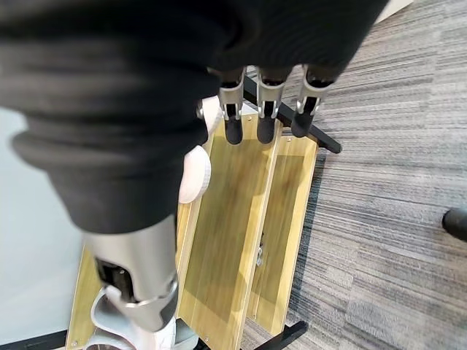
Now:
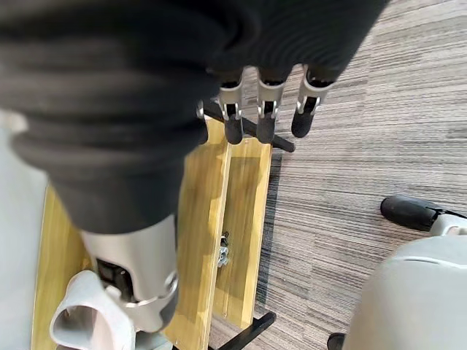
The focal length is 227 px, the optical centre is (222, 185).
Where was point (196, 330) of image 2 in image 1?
[229, 330]
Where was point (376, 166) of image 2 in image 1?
[439, 173]
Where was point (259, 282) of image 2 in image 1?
[292, 288]
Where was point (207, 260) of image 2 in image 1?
[245, 259]
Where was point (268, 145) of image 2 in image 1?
[314, 144]
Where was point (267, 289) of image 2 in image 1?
[300, 297]
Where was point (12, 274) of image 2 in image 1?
[57, 253]
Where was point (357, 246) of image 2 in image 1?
[410, 261]
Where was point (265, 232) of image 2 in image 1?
[302, 237]
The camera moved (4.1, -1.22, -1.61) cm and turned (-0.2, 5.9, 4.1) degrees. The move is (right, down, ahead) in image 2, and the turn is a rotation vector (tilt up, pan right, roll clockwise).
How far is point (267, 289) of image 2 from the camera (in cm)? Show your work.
In image 1: (300, 297)
Lens distortion: small
With the camera's turn undone = (300, 297) rotated by (0.2, -5.9, -4.1) degrees = (282, 288)
Shift in x = 282 - 267 = 15 px
Pixels from centre = 282 - 222 = 60 px
Depth = (focal length × move right - pixels from centre × move ahead) / shift = (227 × 4.1 - 60 × (-1.61)) / 15 = (930.7 - (-96.6)) / 15 = 1027.3 / 15 = 68.5 cm
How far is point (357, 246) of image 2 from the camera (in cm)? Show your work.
In image 1: (410, 261)
Lens distortion: small
With the camera's turn undone = (410, 261) rotated by (0.2, -5.9, -4.1) degrees = (378, 243)
Shift in x = 378 - 357 = 21 px
Pixels from centre = 378 - 222 = 156 px
Depth = (focal length × move right - pixels from centre × move ahead) / shift = (227 × 4.1 - 156 × (-1.61)) / 21 = (930.7 - (-251.16)) / 21 = 1181.86 / 21 = 56.3 cm
